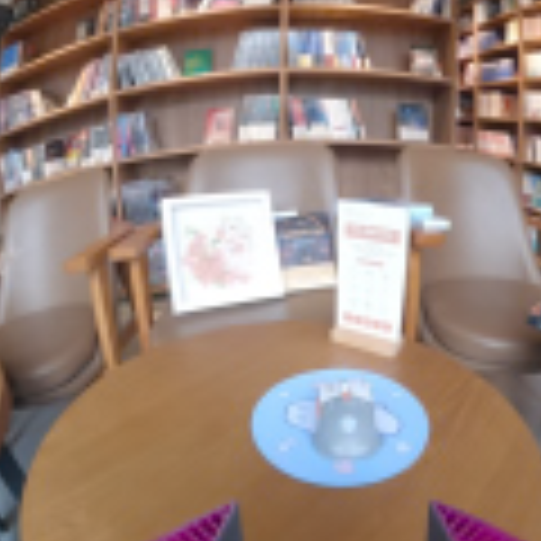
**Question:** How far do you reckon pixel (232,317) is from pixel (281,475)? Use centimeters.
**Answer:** 57.6

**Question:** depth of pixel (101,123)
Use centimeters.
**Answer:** 202.7

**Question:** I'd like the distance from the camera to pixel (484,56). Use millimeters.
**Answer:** 2900

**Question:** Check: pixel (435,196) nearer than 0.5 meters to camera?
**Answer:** No.

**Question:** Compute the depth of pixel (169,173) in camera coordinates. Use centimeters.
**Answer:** 215.4

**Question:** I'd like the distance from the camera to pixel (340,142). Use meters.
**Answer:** 1.888

